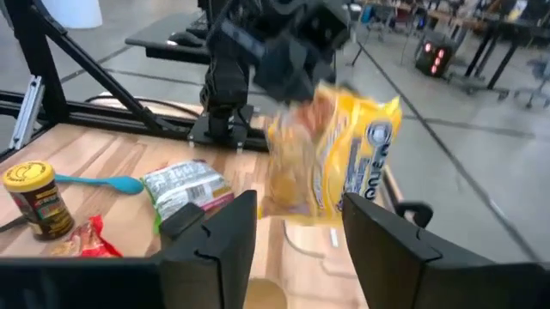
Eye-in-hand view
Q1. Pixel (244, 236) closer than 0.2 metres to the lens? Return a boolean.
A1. true

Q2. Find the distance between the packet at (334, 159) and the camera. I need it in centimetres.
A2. 21.1

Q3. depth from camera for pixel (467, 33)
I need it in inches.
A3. 174.4

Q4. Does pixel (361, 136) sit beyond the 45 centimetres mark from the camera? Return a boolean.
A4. false

